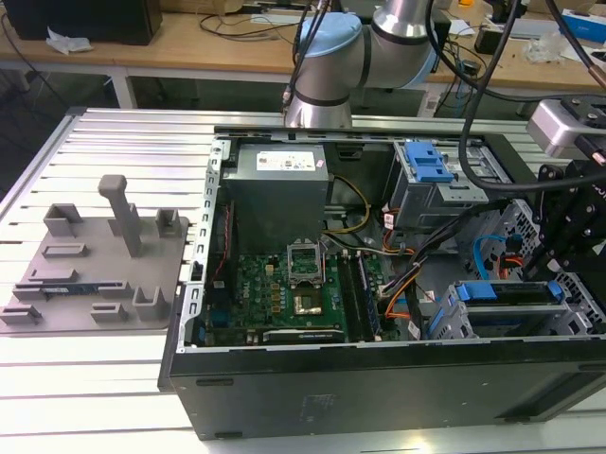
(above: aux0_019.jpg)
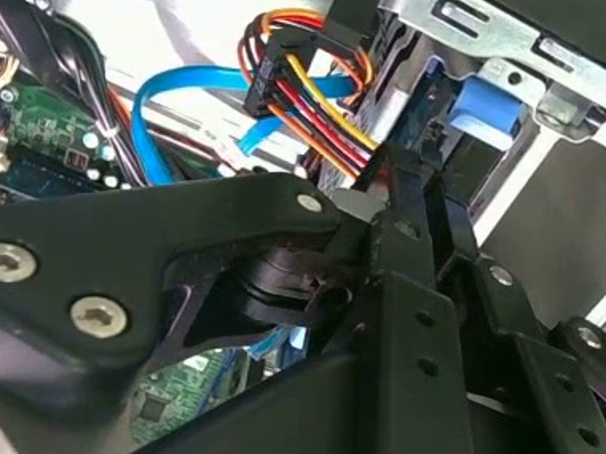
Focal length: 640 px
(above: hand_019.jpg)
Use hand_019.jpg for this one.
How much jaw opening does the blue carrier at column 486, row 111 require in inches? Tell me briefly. The physical width of the blue carrier at column 486, row 111 comes out to 0.6 inches.
